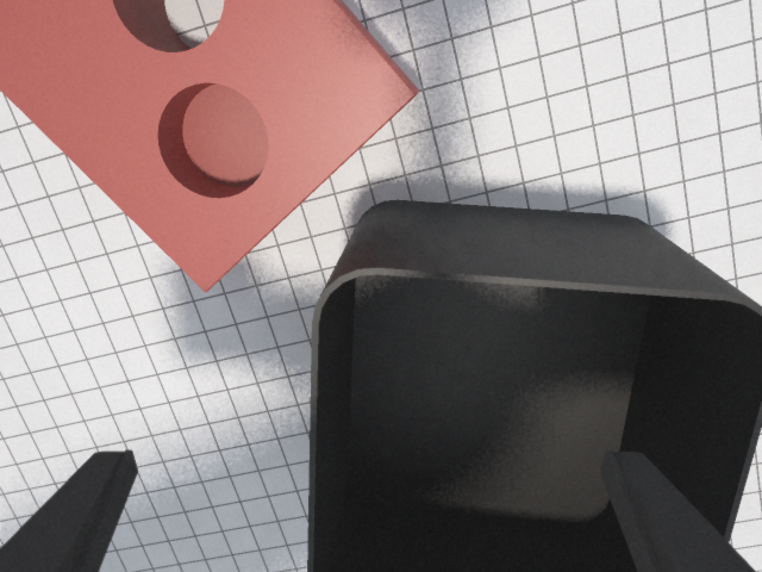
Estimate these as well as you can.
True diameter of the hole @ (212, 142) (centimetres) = 3.1
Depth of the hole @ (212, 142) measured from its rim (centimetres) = 1.8
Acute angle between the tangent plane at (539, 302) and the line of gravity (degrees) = 90
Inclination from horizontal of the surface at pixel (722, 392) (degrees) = 90
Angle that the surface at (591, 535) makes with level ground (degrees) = 90
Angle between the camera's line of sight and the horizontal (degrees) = 71
